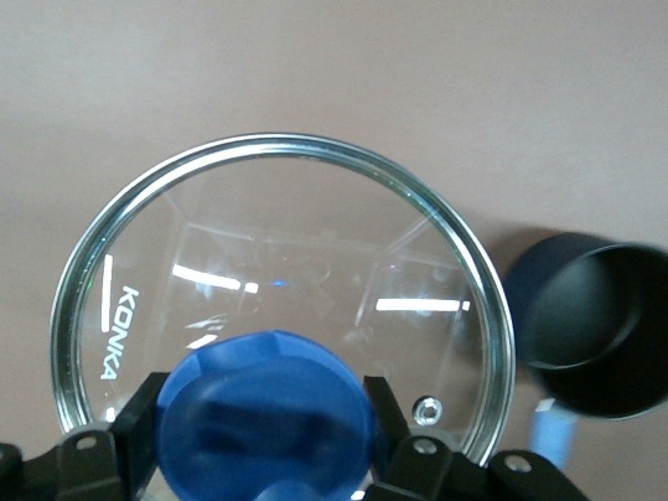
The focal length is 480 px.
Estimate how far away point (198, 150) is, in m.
0.18
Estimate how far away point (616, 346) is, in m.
0.50
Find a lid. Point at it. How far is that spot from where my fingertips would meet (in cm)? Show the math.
Where the fingertips would meet: at (267, 414), depth ≈ 16.4 cm
Lid: at (306, 236), depth ≈ 47.4 cm
Ahead = object depth − fingertip depth = 47.4 − 16.4 = 31.0 cm
Right of the fingertips ≈ 1.9 cm
Down from the fingertips ≈ -5.8 cm
Distance = √(ahead² + right² + down²) = √(31.0² + 1.9² + (-5.8)²) = 31.6 cm
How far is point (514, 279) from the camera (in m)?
0.48
